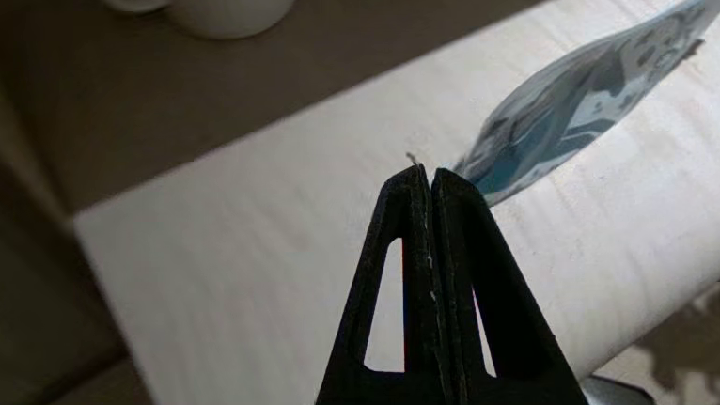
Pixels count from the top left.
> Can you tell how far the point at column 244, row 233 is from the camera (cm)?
Approximately 31.6 centimeters.
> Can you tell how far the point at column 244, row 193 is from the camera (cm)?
Approximately 32.6 centimeters.
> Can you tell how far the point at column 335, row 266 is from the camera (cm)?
Approximately 31.2 centimeters.
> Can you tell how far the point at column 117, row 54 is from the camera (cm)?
Approximately 35.6 centimeters.
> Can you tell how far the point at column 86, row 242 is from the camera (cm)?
Approximately 30.4 centimeters.
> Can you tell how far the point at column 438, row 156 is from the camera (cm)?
Approximately 35.0 centimeters.
